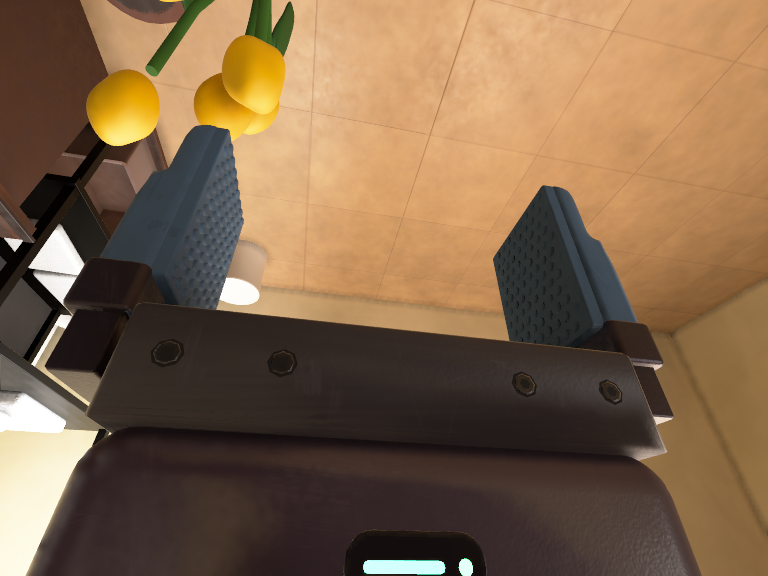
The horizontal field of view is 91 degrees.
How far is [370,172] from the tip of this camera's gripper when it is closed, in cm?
173.4

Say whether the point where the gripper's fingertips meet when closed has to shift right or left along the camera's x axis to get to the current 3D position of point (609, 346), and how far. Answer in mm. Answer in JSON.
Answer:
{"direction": "right", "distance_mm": 53}

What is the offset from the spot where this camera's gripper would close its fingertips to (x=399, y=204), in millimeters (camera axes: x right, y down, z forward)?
(80, -401, 1815)

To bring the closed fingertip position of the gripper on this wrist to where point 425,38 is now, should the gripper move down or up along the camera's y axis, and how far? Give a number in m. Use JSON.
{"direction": "up", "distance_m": 0.842}

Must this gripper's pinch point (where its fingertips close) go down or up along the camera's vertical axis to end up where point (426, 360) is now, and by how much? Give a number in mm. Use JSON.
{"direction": "down", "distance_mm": 41}

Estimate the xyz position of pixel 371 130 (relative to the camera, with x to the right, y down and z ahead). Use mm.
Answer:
(-53, -669, 1606)

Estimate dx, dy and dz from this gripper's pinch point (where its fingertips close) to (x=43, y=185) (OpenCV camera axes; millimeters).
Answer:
(-1022, -279, 1007)

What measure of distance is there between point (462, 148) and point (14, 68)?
4.769 feet

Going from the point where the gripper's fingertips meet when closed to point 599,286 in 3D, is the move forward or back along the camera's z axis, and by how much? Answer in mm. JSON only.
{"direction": "back", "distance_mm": 31}

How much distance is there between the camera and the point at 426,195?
6.212 feet

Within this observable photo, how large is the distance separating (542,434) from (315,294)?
8.426 feet

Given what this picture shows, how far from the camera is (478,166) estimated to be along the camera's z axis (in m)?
1.750

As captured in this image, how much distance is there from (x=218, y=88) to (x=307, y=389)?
0.686m

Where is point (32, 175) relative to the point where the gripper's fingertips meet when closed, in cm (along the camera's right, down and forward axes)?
(-92.1, -26.6, 86.3)

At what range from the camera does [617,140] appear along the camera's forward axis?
1.636m

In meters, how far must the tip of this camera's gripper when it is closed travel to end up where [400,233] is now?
2.011

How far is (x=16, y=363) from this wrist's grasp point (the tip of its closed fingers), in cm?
130.9

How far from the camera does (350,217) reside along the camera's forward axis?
2.021 m

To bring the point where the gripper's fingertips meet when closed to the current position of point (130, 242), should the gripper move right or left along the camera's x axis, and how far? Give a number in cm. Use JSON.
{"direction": "left", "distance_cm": 5.2}

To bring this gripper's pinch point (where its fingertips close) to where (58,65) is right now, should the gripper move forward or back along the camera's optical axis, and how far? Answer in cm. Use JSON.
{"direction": "forward", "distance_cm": 90.5}
